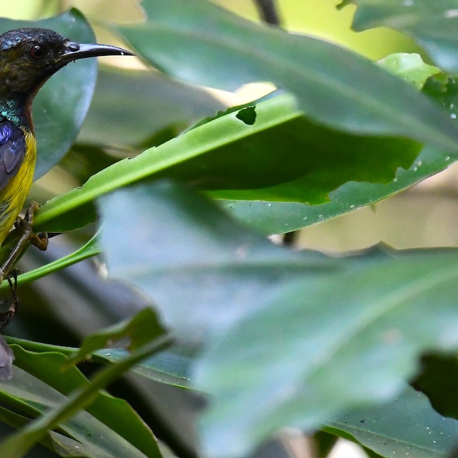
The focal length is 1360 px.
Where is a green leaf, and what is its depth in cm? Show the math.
Pixel: (252, 163)
Edges: (42, 206), (441, 154)
Apparent size = √((441 − 42)² + (206 − 154)²) = 402 px
True size ≈ 8.5 cm
Depth = focal length × true size ÷ apparent size = 1360 × 8.5 ÷ 402 = 28.8 cm
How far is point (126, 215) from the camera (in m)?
0.230
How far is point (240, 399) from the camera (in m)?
0.203
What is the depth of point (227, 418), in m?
0.201
